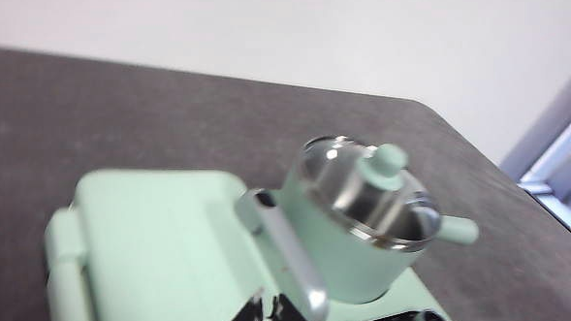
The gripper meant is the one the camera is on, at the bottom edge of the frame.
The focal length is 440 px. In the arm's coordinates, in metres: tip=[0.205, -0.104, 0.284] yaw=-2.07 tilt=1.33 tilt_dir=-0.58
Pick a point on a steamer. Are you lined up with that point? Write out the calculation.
Steamer: at (347, 252)
Going straight down, the gripper lands: below the image
Offset right in the image ≈ 0.116 m
Offset up in the image ≈ 0.210 m
Image right, in the arm's axes = (cos(yaw), sin(yaw)) = (cos(-2.07), sin(-2.07)) = (-0.479, -0.878)
Image up, in the arm's axes = (-sin(yaw), cos(yaw)) = (0.878, -0.479)
Move = offset right × image right + offset up × image up = 0.116 × (-0.479, -0.878) + 0.210 × (0.878, -0.479) = (0.129, -0.202) m
New position = tip + move = (0.205, -0.104) + (0.129, -0.202) = (0.334, -0.306) m
Distance to move = √(0.129² + (-0.202)²) = 0.240 m
Lined up (within 0.02 m)? 0.240 ≥ 0.02, so no
